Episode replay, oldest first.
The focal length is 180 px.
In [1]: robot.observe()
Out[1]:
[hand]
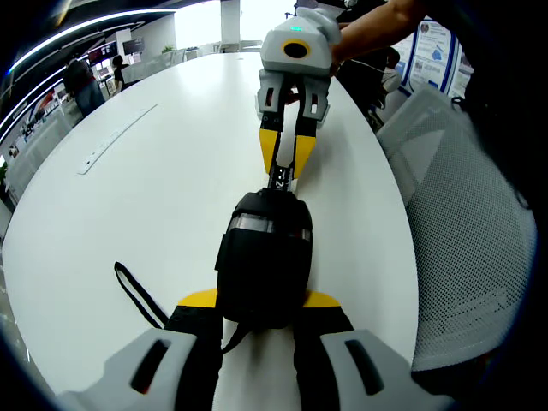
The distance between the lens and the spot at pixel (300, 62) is 14cm.
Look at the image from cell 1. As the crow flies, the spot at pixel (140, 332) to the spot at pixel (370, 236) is 26cm.
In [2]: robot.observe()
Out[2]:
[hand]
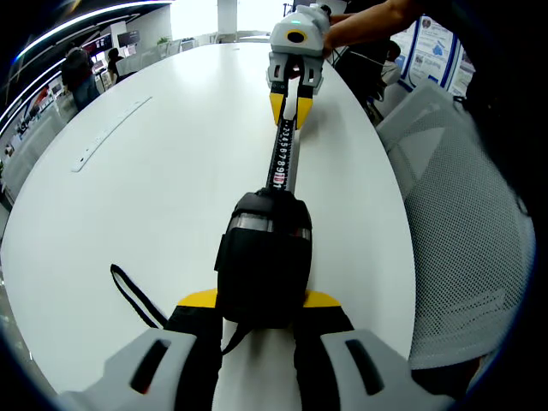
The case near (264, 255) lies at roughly 8cm from the camera.
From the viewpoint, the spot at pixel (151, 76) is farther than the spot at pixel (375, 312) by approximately 37cm.
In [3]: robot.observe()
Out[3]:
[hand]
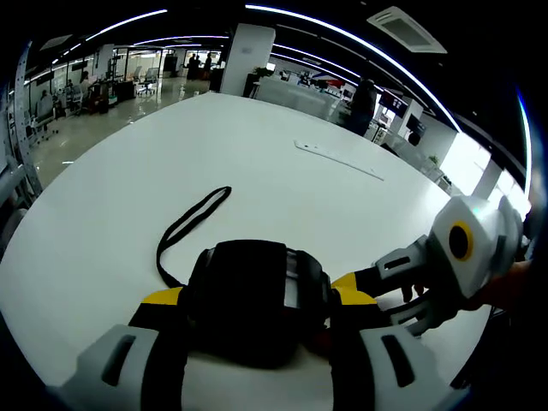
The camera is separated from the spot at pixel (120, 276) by 12cm.
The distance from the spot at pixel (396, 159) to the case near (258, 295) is 116cm.
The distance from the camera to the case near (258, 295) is 7cm.
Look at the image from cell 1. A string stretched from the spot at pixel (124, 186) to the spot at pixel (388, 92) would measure 236cm.
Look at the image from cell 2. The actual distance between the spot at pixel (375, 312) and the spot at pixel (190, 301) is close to 17cm.
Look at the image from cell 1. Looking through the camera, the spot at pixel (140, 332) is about 11cm away.
